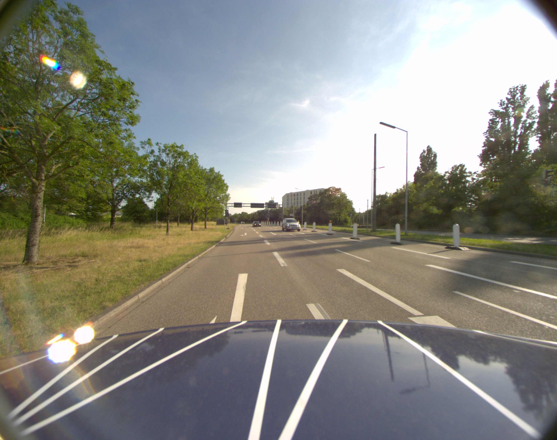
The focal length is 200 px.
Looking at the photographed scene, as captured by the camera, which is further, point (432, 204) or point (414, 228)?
point (432, 204)

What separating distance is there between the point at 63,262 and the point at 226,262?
22.6 feet

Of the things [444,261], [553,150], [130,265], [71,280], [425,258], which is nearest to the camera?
[71,280]

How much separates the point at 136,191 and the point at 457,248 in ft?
99.2

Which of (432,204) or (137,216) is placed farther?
(137,216)

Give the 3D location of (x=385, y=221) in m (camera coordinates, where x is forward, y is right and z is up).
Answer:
(54.89, 29.66, 0.24)

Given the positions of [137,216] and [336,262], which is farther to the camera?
[137,216]

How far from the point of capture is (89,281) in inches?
213

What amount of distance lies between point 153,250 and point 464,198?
3877 cm

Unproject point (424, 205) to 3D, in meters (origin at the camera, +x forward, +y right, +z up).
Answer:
(41.17, 30.53, 3.40)

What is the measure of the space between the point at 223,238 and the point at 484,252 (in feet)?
53.1

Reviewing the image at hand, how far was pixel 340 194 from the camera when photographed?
6653 cm

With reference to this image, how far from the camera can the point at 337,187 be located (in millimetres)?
68168

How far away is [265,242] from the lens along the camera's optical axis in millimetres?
14297

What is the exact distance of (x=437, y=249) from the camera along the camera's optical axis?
35.2 feet

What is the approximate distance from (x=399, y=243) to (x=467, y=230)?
81.3 feet

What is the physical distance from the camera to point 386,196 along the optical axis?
5896cm

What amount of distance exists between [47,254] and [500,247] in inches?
882

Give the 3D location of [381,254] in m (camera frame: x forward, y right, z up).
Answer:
(9.31, 4.85, -1.55)

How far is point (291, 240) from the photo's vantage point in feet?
53.3

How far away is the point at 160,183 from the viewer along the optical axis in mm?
16549

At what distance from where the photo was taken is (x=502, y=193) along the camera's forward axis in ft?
81.3

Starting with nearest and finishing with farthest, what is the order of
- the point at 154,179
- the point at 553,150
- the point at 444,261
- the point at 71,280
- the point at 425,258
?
the point at 71,280 → the point at 444,261 → the point at 425,258 → the point at 154,179 → the point at 553,150
